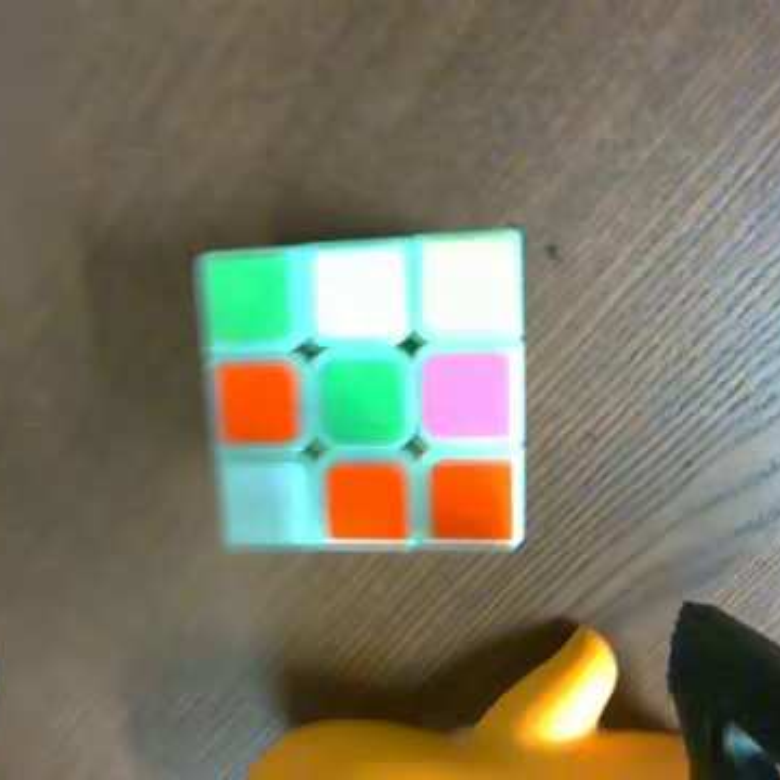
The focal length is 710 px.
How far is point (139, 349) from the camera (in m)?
0.190
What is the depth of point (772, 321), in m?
0.164
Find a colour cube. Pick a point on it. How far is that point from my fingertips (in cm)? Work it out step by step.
Where the fingertips would meet: at (310, 645), depth ≈ 9.5 cm
Colour cube: at (365, 347), depth ≈ 12.3 cm
Forward = object depth - fingertip depth = 12.3 - 9.5 = 2.8 cm
Right of the fingertips ≈ 0.9 cm
Down from the fingertips ≈ -4.2 cm
Distance = sqrt(forward^2 + right^2 + down^2) = sqrt(2.8^2 + 0.9^2 + (-4.2)^2) = 5.1 cm
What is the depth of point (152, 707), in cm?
20.9
